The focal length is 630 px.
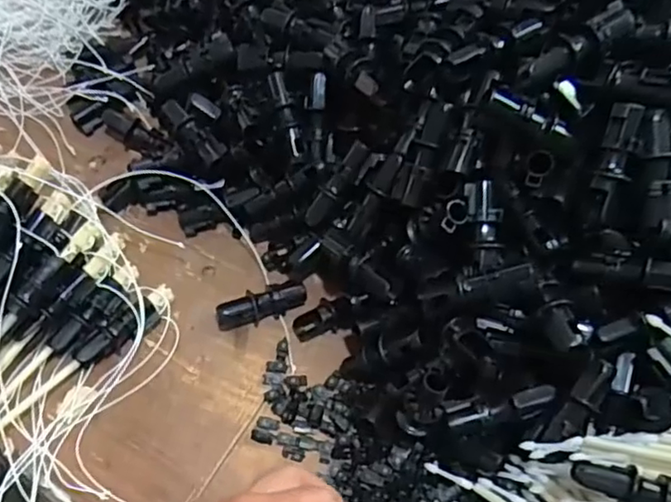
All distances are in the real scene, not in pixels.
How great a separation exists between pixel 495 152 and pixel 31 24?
427 mm

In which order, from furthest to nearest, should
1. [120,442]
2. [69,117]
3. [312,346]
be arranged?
[69,117] > [312,346] > [120,442]

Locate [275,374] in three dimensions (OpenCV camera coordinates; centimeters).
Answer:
(-4.3, 8.8, 44.3)

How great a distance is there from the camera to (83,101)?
1.764ft

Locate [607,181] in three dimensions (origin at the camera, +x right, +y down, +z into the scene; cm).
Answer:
(15.6, -3.9, 39.5)

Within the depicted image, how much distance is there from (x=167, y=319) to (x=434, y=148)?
0.22m

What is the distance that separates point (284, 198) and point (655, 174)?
0.23m

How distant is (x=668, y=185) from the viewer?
394 mm

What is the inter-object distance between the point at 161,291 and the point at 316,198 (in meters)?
0.13

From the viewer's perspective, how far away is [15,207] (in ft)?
1.33

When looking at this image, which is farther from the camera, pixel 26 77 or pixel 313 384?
pixel 26 77

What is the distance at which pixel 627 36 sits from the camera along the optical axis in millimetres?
408

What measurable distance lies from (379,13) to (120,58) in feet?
0.74

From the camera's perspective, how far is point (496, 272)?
0.38 m

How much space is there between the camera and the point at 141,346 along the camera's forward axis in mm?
442

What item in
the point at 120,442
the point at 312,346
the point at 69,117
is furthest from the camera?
the point at 69,117

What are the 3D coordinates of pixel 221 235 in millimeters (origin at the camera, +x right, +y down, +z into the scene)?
(-91, -12, 498)

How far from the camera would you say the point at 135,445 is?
0.41 metres

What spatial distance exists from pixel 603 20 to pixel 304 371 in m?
0.28

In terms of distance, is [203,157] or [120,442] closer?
[120,442]

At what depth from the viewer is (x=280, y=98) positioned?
469 mm

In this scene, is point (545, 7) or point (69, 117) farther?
point (69, 117)

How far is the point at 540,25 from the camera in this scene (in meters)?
0.42
